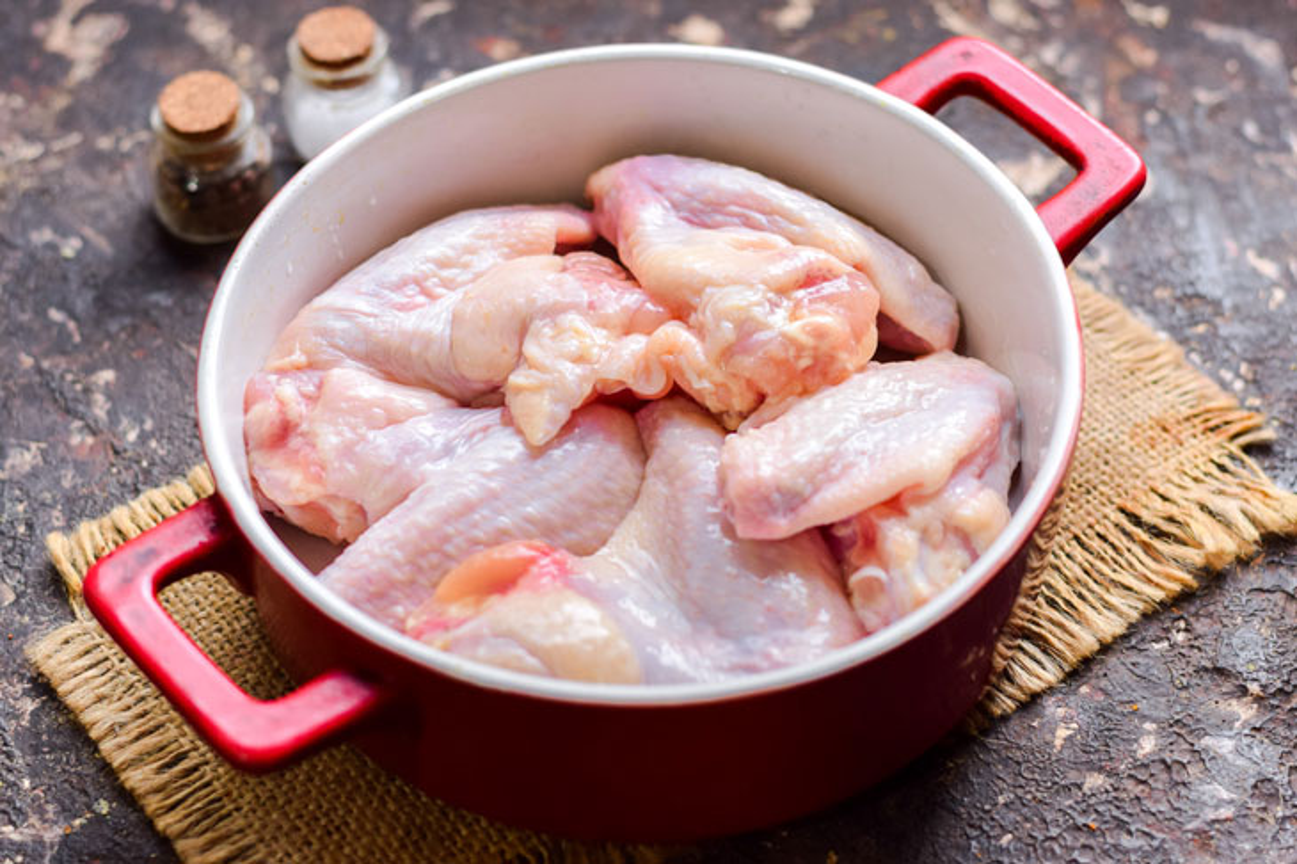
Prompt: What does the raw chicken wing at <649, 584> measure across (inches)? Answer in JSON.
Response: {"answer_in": 2.5}

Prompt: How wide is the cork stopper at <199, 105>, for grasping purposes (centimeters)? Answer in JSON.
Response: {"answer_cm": 2.5}

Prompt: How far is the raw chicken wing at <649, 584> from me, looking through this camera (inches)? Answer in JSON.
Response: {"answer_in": 19.9}

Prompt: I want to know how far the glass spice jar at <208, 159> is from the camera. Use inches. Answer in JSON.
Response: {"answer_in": 26.1}

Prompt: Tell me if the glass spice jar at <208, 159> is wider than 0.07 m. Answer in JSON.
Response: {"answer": false}

